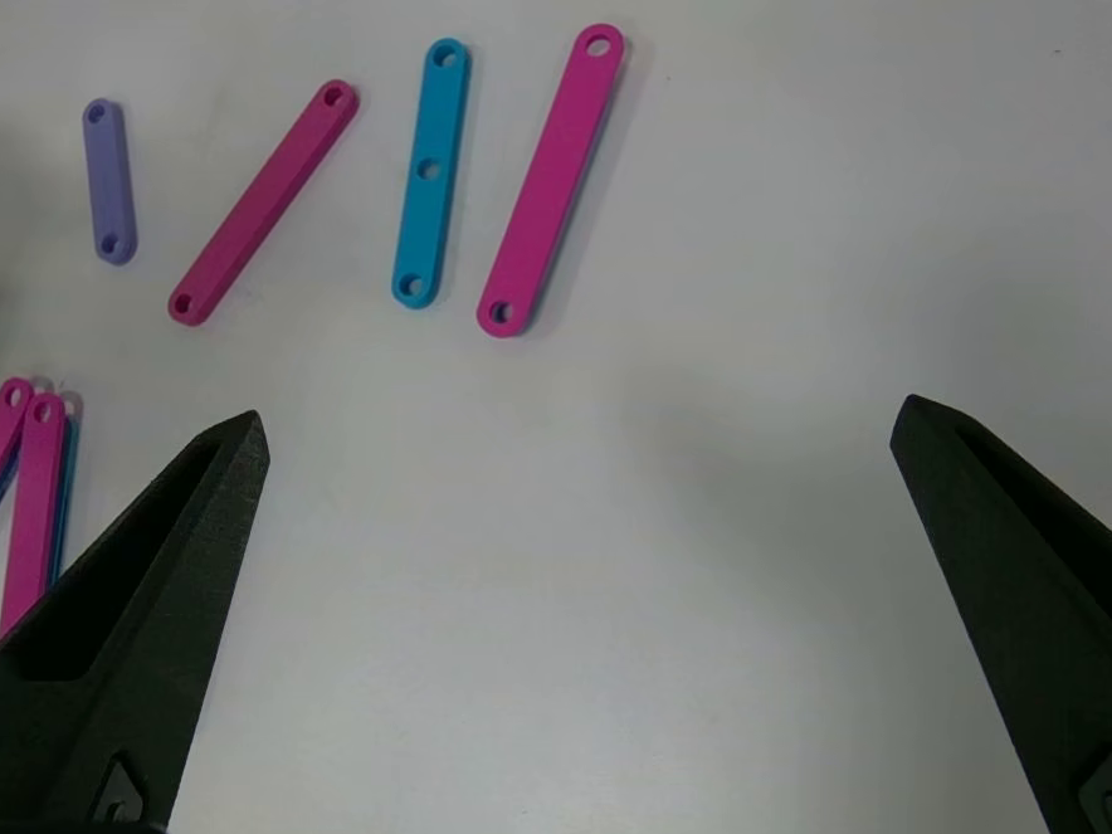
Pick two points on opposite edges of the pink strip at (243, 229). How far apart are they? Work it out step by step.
Physical size ≈ 12.9 cm
Edge pixels: (177, 321), (349, 84)
Size in the image = √((349 - 177)² + (321 - 84)²) = 293 px
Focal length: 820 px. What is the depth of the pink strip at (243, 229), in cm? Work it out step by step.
Distance = focal length · physical size / size in the image = 820 · 12.9 / 293 = 36.1 cm
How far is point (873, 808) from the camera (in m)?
0.26
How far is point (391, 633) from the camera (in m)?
0.31
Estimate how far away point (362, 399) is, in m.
0.34
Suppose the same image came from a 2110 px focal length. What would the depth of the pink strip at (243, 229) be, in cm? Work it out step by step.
Distance = focal length · physical size / size in the image = 2110 · 12.9 / 293 = 92.9 cm
